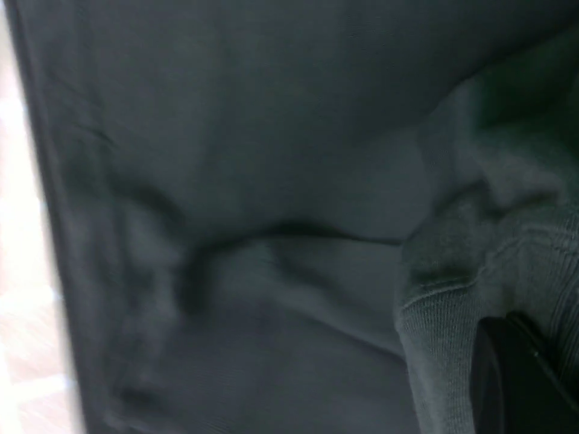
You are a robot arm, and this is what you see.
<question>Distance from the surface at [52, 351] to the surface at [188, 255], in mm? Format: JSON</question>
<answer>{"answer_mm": 67}</answer>
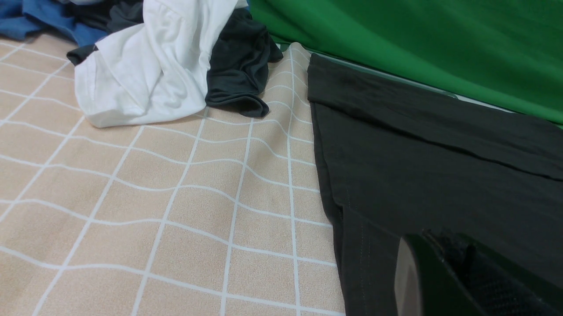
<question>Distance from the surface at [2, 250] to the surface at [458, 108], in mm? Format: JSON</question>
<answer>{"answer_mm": 577}</answer>
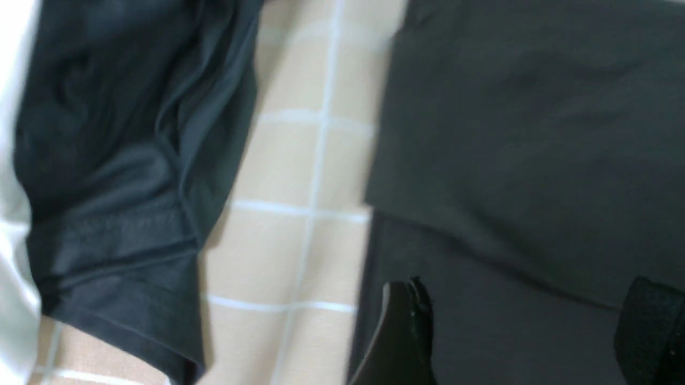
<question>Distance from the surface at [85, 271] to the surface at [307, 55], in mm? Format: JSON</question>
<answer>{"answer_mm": 121}</answer>
